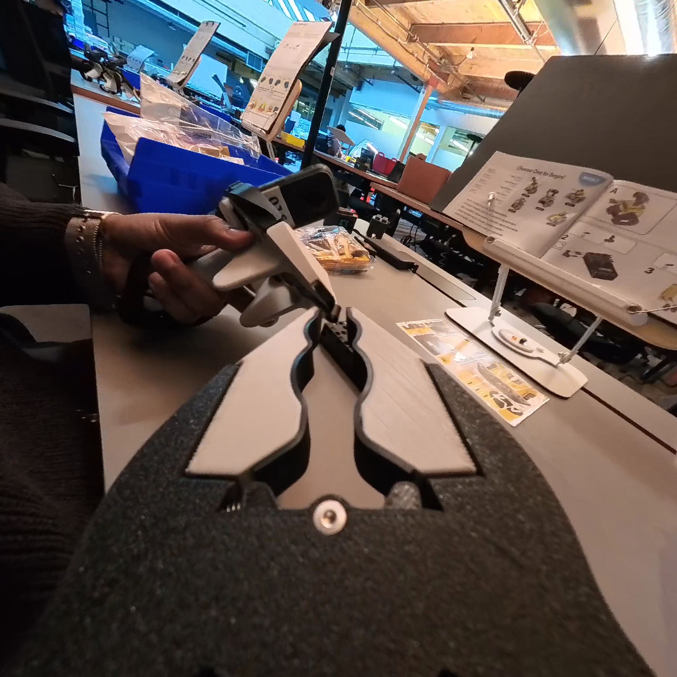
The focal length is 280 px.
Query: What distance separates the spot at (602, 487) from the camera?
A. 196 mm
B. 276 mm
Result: B.
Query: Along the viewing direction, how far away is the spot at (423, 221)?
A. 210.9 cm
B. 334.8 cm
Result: A.
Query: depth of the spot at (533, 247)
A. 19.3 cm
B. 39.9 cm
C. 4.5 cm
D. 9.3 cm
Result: B.
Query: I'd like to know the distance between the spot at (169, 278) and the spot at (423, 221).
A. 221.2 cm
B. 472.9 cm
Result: A.
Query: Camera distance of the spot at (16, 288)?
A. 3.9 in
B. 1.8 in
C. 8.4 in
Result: C.
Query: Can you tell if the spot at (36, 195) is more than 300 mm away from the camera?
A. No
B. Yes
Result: B.
